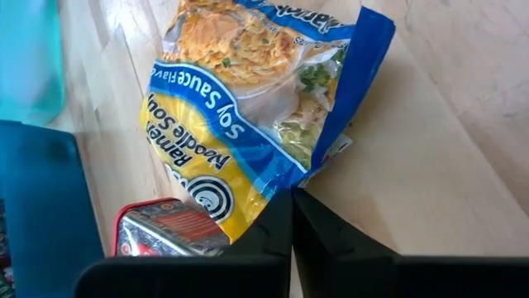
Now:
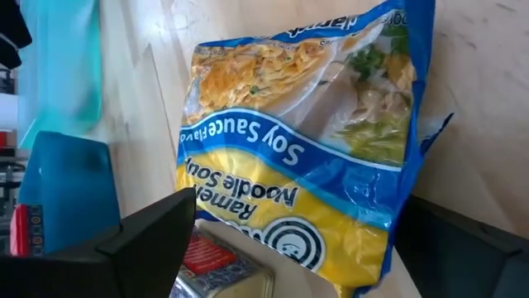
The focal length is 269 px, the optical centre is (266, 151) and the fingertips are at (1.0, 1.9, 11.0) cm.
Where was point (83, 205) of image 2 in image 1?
[50, 198]
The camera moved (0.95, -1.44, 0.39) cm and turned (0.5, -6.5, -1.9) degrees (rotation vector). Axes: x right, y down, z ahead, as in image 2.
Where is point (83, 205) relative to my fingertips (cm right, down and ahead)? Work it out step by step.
In image 1: (50, 198)
Lens distortion: small
Corrected for the turn = (50, 198) rotated by (-0.5, 6.5, 1.9) degrees = (95, 190)
Shift in y = 190 - 205 = -15 px
Pixels from centre = 190 - 151 = 39 px
Depth = (focal length * move down - pixels from centre * move ahead) / shift = (269 * (-1.44) - 39 * 0.39) / (-15) = (-387.36 - 15.21) / (-15) = -402.57 / (-15) = 26.8 cm
Right of the camera: about -18.6 cm
Down from the camera: about 5.4 cm
Offset = (right, down, depth) - fingertips = (-18.6, 5.4, 26.8) - (1.0, 1.9, 11.0) = (-19.6, 3.5, 15.8) cm
Would closing now pinch that exact spot? no
